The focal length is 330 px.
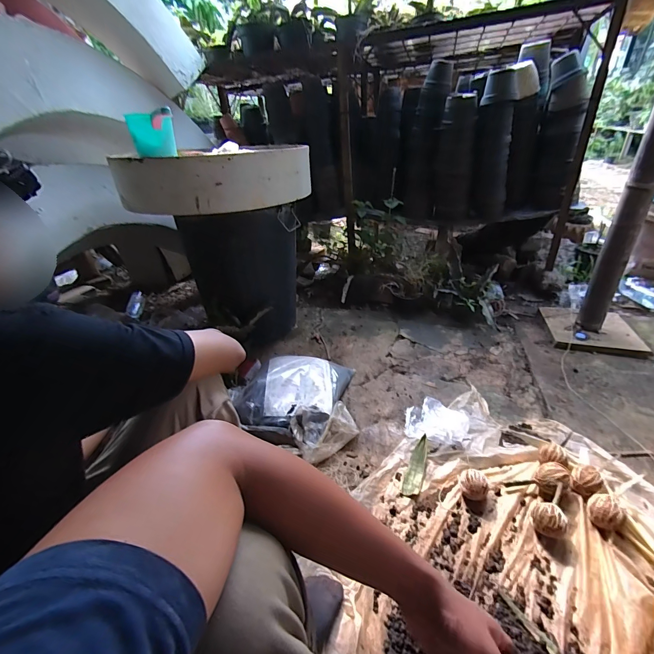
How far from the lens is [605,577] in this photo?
62.4cm

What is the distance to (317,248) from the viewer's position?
228.6cm

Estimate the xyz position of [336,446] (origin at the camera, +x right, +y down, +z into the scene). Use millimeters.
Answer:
(27, 332, 923)

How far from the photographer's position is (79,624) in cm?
14.0

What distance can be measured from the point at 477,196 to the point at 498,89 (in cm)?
42.1

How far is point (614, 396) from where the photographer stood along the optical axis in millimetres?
1041

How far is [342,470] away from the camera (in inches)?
33.71

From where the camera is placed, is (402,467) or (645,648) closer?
(645,648)

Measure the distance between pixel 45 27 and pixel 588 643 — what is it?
2.067 meters

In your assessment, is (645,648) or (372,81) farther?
(372,81)

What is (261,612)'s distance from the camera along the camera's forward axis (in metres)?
0.210

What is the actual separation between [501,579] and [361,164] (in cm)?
179.6

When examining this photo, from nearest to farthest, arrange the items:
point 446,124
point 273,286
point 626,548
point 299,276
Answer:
point 626,548, point 273,286, point 446,124, point 299,276

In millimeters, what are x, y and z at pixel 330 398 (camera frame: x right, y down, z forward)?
(11, 215, 1005)

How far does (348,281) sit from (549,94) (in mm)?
1206

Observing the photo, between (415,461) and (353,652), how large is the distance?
1.332 ft

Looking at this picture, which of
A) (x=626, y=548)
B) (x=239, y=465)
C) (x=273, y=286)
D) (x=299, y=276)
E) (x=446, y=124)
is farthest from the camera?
(x=299, y=276)

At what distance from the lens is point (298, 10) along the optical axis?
4.720 ft

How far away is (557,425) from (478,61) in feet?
6.343

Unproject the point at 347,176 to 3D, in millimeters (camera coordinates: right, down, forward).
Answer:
(102, -753, 1670)

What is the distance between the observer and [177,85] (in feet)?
4.741

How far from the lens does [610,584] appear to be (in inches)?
24.05
